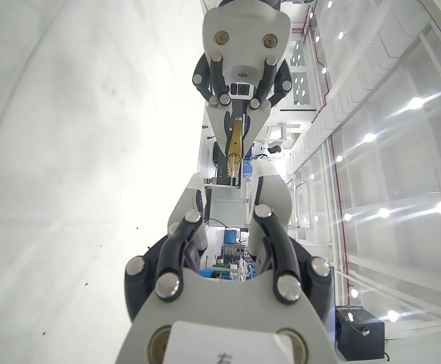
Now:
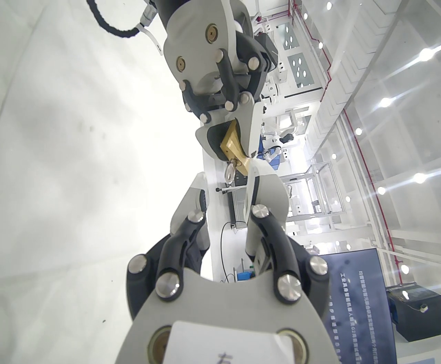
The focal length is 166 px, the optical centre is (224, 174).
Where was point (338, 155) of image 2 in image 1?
[316, 176]
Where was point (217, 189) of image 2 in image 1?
hidden
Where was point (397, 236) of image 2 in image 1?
[353, 261]
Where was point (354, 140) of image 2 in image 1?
[333, 165]
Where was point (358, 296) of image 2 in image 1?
hidden
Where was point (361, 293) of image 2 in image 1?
hidden
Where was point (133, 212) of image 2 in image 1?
[132, 184]
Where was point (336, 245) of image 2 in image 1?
hidden
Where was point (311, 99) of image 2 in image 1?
[304, 118]
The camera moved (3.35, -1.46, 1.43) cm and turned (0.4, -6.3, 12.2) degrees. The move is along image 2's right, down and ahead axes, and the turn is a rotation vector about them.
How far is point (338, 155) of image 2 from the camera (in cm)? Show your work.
Same point in image 1: (316, 176)
Lens distortion: small
With the camera's turn undone = (316, 176) rotated by (-0.4, 6.3, -12.2) degrees = (340, 154)
Parallax in x = 340 - 338 = 2 px, too small to triangulate
Estimated depth ≈ 507.5 cm
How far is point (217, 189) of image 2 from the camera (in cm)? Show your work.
Same point in image 1: hidden, so can't triangulate
Estimated depth ≈ 288.0 cm
